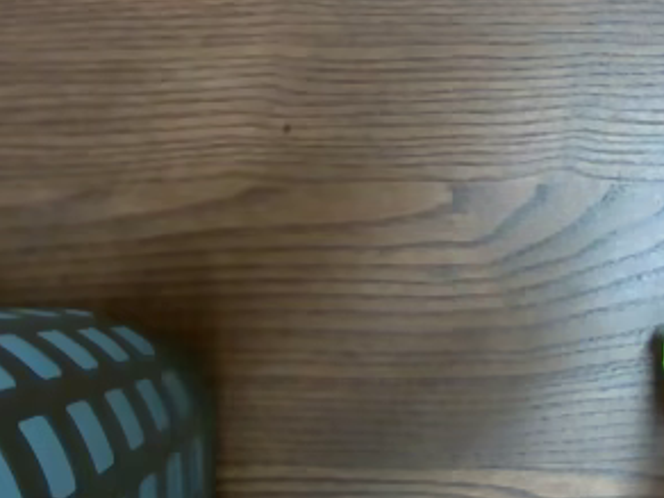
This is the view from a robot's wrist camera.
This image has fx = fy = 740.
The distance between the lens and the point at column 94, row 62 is 34.6 centimetres.
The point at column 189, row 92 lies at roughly 33.6 centimetres from the camera.
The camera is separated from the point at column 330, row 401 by 32.6 centimetres.
